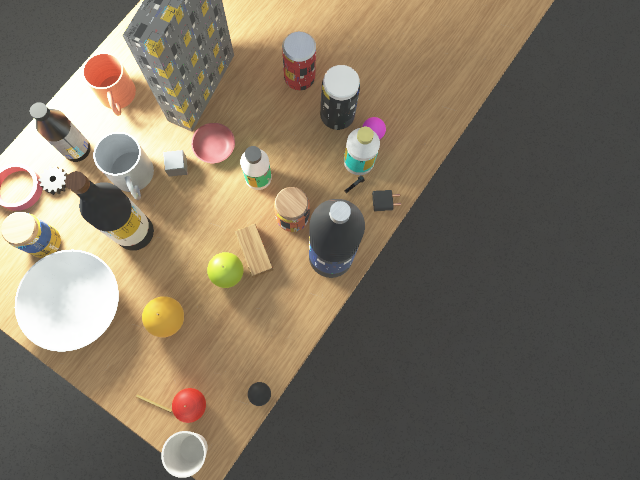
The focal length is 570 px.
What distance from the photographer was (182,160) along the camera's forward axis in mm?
1133

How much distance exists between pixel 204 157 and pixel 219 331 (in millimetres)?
352

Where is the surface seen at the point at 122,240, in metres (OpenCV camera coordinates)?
(-0.360, 0.001, 1.047)

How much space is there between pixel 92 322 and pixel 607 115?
6.597 feet

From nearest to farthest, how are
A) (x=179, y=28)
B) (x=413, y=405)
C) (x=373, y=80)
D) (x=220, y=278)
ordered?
1. (x=179, y=28)
2. (x=220, y=278)
3. (x=373, y=80)
4. (x=413, y=405)

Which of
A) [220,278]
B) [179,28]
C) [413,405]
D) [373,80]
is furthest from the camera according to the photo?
[413,405]

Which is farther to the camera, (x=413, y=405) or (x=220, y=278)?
(x=413, y=405)

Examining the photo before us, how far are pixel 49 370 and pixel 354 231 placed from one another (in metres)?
1.50

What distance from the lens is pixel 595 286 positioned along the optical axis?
6.737 feet

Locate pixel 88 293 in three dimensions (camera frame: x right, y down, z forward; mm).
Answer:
(-444, 103, 1101)

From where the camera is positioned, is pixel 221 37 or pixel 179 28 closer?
pixel 179 28

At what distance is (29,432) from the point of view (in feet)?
6.20

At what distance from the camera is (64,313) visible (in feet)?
3.58

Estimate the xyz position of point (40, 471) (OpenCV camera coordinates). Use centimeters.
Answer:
(-90.6, 75.1, 186.2)

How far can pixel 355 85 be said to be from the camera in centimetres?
106.6

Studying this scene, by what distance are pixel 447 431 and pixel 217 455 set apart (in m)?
1.10

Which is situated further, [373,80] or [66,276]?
[373,80]

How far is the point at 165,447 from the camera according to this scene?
966mm

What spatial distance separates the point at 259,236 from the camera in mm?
1116

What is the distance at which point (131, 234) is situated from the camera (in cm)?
103.7

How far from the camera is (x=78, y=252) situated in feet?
3.54

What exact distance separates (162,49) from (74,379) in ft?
2.03

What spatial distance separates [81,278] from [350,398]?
3.631ft
